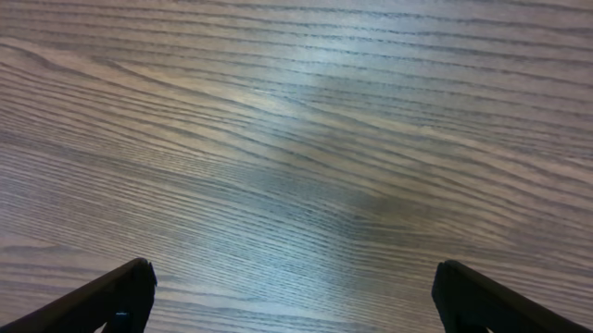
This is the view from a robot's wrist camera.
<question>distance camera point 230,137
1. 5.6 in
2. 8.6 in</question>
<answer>2.</answer>
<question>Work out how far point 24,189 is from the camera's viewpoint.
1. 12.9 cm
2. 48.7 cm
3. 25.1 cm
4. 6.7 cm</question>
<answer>3.</answer>
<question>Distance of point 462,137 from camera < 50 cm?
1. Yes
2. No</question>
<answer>1.</answer>
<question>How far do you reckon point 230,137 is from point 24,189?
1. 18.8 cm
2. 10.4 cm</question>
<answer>1.</answer>
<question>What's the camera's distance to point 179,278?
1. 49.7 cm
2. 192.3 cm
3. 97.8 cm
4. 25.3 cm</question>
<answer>4.</answer>
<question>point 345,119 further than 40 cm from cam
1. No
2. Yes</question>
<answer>1.</answer>
